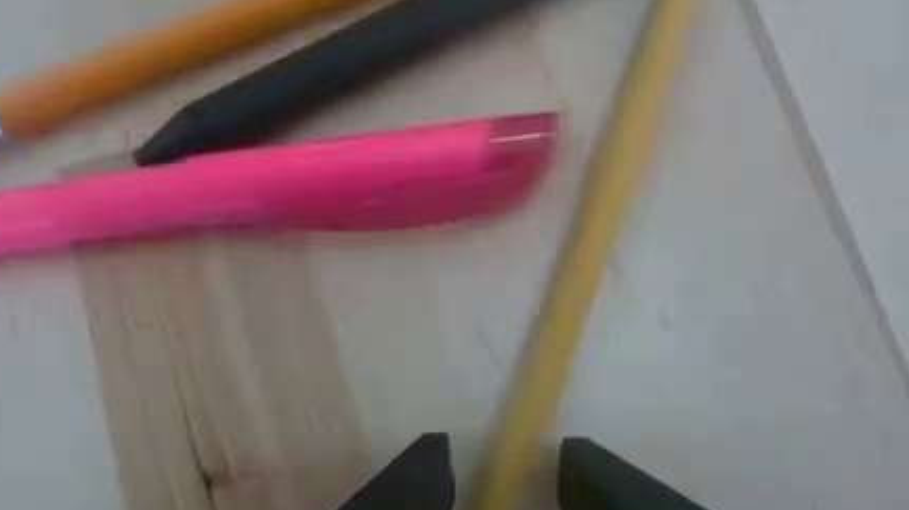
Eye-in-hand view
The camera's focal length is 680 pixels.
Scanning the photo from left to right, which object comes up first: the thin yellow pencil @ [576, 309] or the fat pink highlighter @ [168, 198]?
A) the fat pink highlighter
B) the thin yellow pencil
A
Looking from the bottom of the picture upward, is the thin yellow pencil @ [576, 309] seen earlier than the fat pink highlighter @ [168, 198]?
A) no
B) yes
B
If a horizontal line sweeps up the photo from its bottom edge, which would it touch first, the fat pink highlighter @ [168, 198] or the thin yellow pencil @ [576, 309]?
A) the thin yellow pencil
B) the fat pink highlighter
A
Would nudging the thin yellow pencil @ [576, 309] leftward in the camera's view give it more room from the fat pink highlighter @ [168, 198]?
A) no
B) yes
A
